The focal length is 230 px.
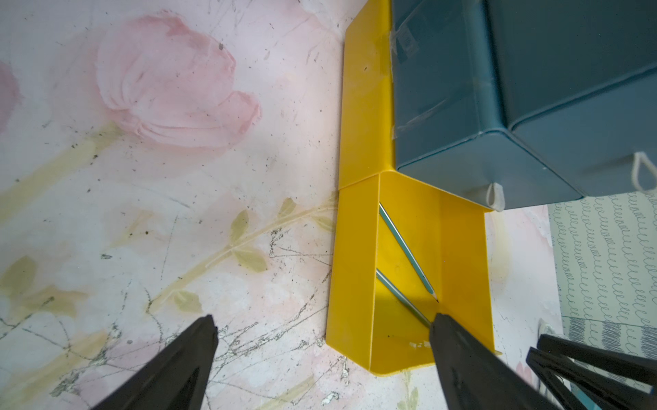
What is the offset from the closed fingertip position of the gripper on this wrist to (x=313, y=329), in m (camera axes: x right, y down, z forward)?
(-0.010, 0.058, 0.111)

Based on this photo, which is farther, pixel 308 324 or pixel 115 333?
pixel 308 324

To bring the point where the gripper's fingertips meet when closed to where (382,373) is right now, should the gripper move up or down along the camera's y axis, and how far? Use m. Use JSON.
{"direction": "down", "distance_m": 0.059}

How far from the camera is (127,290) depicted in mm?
143

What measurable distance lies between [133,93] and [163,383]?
17.9 centimetres

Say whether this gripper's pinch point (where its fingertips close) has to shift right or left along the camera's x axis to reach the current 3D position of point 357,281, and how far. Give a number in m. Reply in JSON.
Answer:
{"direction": "right", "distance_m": 0.027}

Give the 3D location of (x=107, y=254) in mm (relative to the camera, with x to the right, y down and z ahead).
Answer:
(-133, 32, 141)

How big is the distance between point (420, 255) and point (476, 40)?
0.224 m

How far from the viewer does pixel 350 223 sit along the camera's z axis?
0.699 ft

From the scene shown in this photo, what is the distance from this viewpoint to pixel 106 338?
0.134 m

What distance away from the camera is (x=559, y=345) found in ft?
0.657

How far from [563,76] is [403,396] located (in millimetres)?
289

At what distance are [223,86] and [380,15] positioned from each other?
0.166 meters

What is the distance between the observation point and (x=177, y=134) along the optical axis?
0.175m

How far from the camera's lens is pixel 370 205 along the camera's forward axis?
0.197 meters

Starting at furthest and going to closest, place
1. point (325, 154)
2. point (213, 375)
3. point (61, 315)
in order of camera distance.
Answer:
point (325, 154), point (213, 375), point (61, 315)

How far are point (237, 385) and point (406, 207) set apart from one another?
0.243 meters

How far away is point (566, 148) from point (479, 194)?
89mm

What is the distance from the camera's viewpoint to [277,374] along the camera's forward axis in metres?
0.182

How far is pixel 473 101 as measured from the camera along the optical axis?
0.138 meters

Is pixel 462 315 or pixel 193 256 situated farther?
pixel 462 315

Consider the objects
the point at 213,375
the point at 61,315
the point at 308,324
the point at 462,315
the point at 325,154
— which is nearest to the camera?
the point at 61,315

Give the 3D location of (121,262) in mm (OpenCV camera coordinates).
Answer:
(-126, 37, 144)

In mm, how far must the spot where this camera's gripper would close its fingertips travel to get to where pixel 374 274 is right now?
89

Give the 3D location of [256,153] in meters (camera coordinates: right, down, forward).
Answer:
(-0.060, -0.039, 0.207)

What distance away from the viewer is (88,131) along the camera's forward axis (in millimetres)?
147

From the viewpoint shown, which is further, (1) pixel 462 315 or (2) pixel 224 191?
(1) pixel 462 315
